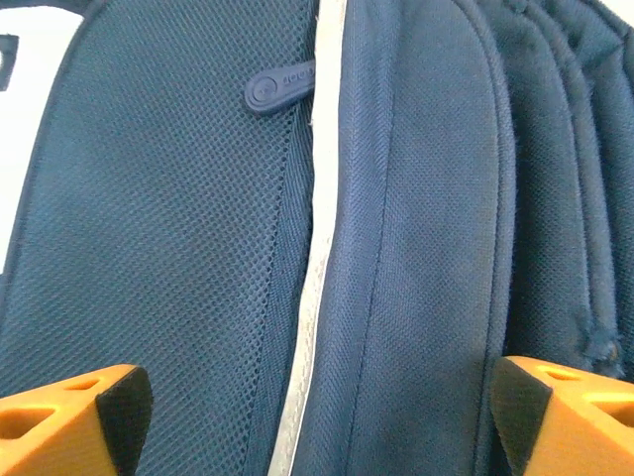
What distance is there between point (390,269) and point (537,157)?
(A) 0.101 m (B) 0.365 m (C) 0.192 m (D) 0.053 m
D
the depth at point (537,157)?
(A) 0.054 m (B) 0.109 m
B
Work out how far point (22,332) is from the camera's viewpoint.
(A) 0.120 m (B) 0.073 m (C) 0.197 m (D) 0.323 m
A
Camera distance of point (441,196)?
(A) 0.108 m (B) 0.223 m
A
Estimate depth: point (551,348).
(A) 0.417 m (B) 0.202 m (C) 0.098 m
C
